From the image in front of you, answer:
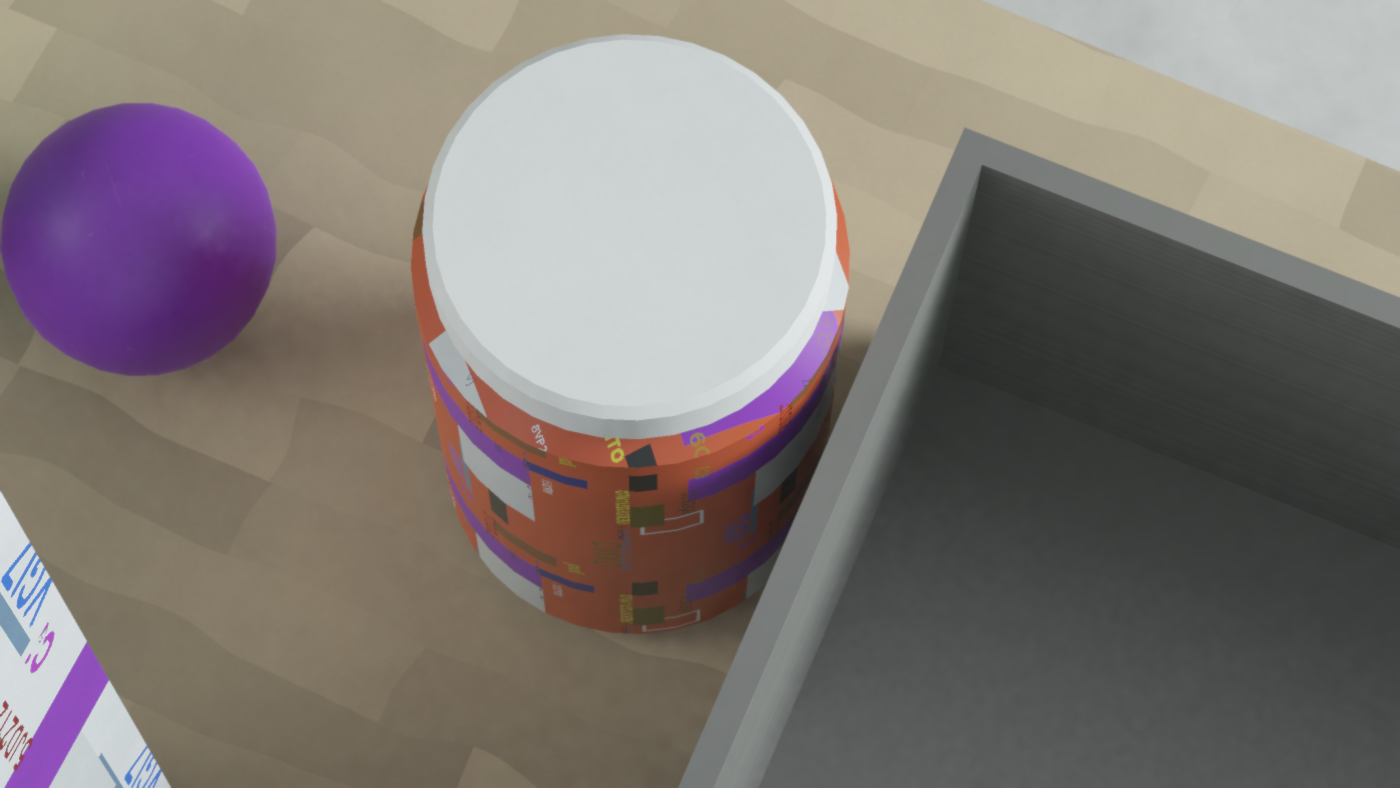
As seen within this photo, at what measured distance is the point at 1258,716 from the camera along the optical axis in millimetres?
791

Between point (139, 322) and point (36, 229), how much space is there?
0.096 feet

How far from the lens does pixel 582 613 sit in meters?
0.782

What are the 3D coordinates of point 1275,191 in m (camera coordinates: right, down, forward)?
(0.131, -0.046, 0.834)

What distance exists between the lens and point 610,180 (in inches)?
26.67

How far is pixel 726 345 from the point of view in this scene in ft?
2.189

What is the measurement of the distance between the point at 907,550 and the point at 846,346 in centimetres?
5.0

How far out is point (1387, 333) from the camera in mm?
700

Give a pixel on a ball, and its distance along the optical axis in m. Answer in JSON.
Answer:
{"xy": [138, 239], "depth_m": 0.766}

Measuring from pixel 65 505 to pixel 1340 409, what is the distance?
278mm

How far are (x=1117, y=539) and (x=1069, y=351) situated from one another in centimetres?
5.1

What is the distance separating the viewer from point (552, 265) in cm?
67.2

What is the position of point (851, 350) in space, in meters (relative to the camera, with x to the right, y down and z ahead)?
(0.034, -0.010, 0.820)

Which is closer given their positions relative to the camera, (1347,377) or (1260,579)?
(1347,377)

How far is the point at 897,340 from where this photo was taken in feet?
2.276

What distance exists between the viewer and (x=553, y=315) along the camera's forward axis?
669 millimetres

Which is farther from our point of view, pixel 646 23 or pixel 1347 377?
pixel 646 23
